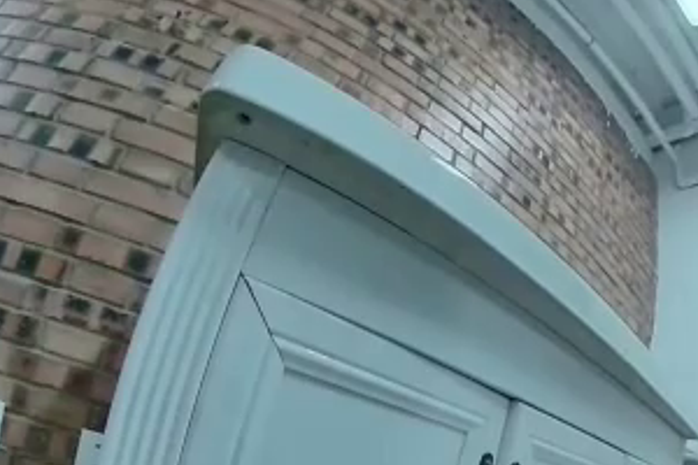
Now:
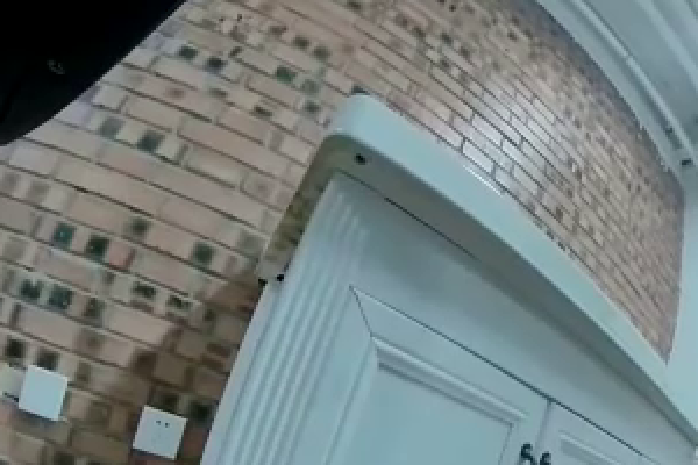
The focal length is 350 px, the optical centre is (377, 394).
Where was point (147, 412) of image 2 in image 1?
[86, 436]
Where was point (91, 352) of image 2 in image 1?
[26, 374]
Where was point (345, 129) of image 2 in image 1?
[224, 83]
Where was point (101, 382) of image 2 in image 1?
[37, 406]
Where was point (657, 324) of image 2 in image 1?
[635, 313]
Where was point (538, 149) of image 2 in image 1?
[501, 136]
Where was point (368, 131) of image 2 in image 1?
[257, 85]
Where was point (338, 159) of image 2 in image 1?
[221, 122]
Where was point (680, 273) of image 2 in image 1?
[656, 260]
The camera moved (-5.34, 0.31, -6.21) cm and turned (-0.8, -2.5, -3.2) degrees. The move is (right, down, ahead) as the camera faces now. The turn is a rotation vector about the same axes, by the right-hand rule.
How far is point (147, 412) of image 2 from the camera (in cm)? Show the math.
In image 1: (86, 436)
Lens distortion: too large to triangulate
Depth by eye ≈ 60.1 cm
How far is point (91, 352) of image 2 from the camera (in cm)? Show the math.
In image 1: (26, 374)
Lens distortion: too large to triangulate
Depth by eye ≈ 54.8 cm
